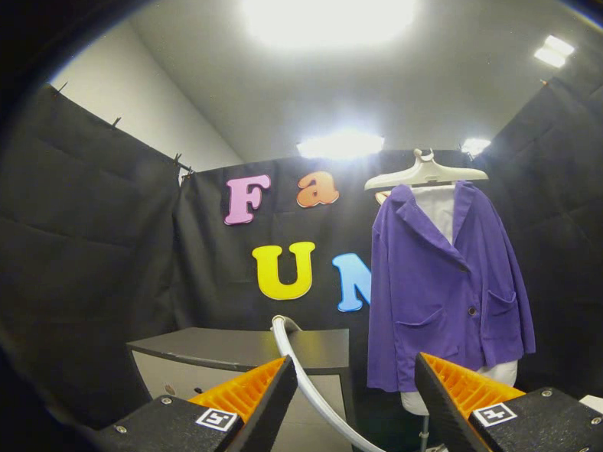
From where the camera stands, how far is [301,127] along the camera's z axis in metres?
2.96

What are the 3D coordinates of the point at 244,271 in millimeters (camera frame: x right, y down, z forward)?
(-286, 249, 1194)

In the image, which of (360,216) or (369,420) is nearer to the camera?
(369,420)

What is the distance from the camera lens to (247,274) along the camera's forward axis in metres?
1.19

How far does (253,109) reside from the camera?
2479 millimetres

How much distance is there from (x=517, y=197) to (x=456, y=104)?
2046 mm

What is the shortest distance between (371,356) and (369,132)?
321.5 centimetres

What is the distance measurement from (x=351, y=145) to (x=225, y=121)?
6.027 ft

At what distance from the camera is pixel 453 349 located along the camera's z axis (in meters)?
0.42

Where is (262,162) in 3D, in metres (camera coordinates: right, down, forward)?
(-0.241, -0.433, 1.447)

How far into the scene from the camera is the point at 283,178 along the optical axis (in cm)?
139.3

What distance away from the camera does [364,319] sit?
3.288ft

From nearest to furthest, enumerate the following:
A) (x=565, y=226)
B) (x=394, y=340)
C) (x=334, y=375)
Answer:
1. (x=334, y=375)
2. (x=394, y=340)
3. (x=565, y=226)

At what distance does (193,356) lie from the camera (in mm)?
387

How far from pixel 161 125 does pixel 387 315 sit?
2.12 metres

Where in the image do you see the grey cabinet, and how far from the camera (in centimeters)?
(314, 346), 45.4 centimeters

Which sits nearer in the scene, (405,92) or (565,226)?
(565,226)

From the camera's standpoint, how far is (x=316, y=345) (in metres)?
0.46
